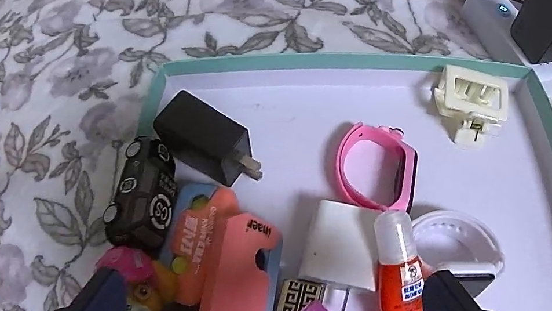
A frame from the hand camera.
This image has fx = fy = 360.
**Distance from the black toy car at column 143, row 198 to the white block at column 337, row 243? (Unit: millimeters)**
roughly 103mm

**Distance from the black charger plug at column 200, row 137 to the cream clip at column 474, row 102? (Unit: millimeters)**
roughly 180mm

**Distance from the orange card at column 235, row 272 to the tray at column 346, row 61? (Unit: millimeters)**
roughly 161mm

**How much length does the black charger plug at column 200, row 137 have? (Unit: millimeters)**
roughly 71mm

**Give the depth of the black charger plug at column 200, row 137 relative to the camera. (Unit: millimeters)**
roughly 196mm

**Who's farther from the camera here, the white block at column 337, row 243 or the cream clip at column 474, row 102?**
the cream clip

